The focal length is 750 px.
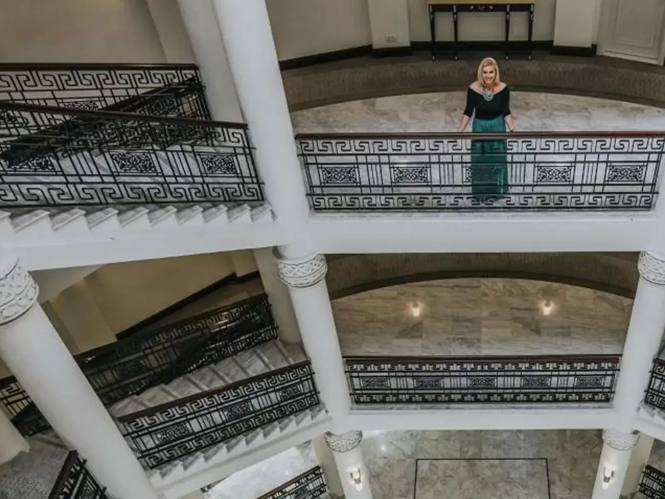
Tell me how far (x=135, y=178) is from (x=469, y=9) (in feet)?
20.6

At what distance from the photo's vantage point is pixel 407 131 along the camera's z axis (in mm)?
8499

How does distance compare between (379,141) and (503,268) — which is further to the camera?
(503,268)

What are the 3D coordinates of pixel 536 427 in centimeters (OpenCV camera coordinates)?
(234, 203, 815)

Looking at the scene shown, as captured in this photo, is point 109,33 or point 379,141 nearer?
point 379,141

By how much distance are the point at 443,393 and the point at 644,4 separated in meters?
6.19

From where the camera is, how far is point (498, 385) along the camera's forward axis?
811 centimetres

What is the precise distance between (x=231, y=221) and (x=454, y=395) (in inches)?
131

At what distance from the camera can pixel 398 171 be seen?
6.56 metres

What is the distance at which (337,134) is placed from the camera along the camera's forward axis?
21.1 feet

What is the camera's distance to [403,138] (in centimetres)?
637

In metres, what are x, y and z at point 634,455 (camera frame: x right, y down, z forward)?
(4.28, 2.91, 9.81)

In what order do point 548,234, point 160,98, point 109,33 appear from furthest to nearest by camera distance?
point 109,33, point 160,98, point 548,234

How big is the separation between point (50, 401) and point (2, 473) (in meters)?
1.45

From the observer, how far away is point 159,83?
8682 millimetres

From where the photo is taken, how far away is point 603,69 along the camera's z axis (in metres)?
10.0

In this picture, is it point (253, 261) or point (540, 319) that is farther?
point (253, 261)

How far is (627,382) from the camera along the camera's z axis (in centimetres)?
757

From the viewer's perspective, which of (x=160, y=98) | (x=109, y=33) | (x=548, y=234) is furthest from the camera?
(x=109, y=33)

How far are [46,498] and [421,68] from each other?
7092 mm

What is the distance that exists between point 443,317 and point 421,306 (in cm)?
41

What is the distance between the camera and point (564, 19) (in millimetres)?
10561

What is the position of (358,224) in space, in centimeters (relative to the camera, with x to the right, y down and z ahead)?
(27, -21, 666)
